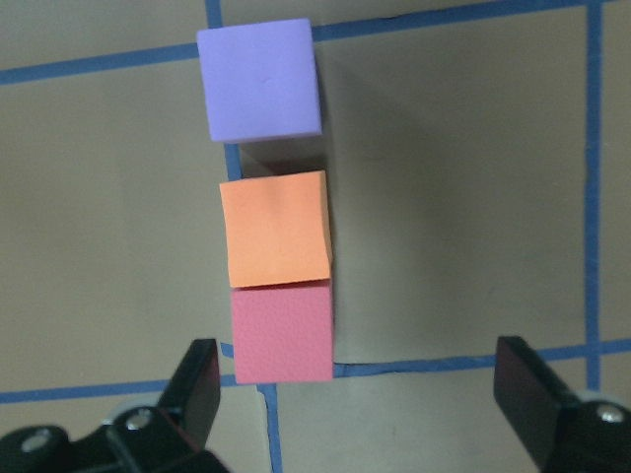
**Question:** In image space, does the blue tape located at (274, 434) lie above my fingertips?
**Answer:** No.

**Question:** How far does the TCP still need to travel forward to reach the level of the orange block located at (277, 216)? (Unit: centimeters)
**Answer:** Approx. 11.4 cm.

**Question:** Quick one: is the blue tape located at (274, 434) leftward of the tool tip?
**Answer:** Yes.

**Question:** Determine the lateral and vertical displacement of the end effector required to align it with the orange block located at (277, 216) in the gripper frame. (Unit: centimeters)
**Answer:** Move the gripper 4.1 cm to the left and 2.7 cm up.

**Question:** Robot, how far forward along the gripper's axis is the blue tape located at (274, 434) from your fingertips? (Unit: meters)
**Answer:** Something like 0.166 m.

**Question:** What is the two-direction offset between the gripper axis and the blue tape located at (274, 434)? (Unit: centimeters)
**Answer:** In the tool frame, pointing the fingers straight at the blue tape located at (274, 434) calls for a shift of 5.3 cm to the left and 15.2 cm down.

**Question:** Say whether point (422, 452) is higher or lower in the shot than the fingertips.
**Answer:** In the shot, point (422, 452) appears lower than the fingertips.

